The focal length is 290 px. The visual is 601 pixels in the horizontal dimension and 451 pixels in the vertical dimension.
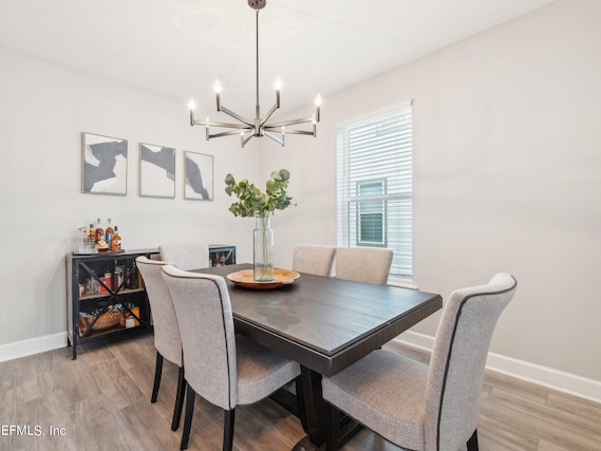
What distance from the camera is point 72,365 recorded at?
7.47 feet

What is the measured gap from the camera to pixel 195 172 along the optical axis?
3.59m

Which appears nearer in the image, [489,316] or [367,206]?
[489,316]

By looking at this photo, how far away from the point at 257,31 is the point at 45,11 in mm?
1488

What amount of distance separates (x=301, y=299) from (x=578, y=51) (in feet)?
8.07

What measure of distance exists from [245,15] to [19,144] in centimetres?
222

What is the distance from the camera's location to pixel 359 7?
2.06 m

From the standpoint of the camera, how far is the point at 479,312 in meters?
0.93

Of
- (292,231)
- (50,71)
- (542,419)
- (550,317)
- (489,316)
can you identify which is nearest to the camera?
(489,316)

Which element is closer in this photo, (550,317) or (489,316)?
(489,316)

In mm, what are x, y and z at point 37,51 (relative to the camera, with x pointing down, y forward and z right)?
(-1514, 2452, -2289)

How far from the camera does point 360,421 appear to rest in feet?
3.83

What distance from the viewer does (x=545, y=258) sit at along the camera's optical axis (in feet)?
7.13

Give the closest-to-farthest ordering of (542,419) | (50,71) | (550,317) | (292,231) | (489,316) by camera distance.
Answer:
(489,316) → (542,419) → (550,317) → (50,71) → (292,231)

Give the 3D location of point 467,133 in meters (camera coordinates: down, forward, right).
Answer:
(-0.76, 2.50, 1.37)

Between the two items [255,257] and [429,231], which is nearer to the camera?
[255,257]

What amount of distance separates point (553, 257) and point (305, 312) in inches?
75.0

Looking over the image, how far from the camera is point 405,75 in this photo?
9.33 feet

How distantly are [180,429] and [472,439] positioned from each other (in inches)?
56.7

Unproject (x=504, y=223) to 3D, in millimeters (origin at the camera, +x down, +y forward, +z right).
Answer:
(-15, 2322, 1550)

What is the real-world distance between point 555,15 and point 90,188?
4028 mm

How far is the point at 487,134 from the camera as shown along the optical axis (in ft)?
7.85

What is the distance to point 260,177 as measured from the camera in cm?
434
